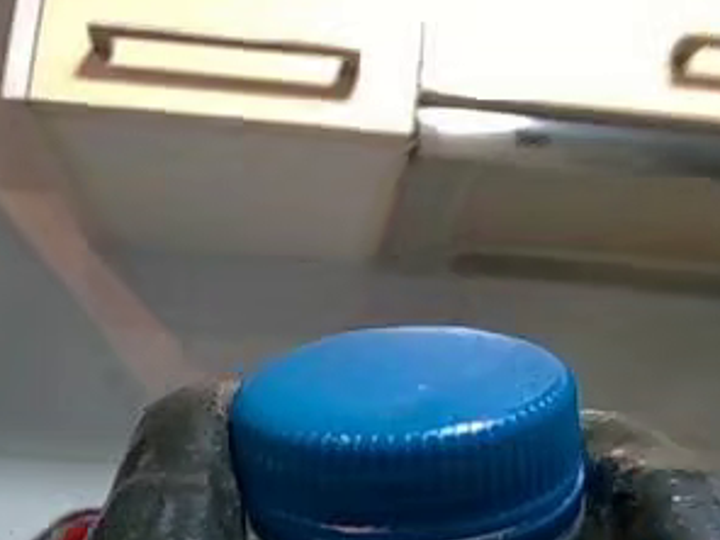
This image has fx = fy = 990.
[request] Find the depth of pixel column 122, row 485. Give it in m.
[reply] 0.074 metres from the camera.
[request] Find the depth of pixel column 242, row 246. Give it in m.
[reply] 1.008 metres from the camera.
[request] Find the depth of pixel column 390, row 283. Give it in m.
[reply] 1.026 metres from the camera.
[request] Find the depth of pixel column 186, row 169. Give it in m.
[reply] 0.844 metres from the camera.
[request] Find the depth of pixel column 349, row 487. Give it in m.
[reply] 0.073 metres from the camera.
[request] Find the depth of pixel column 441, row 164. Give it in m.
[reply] 0.808 metres from the camera.
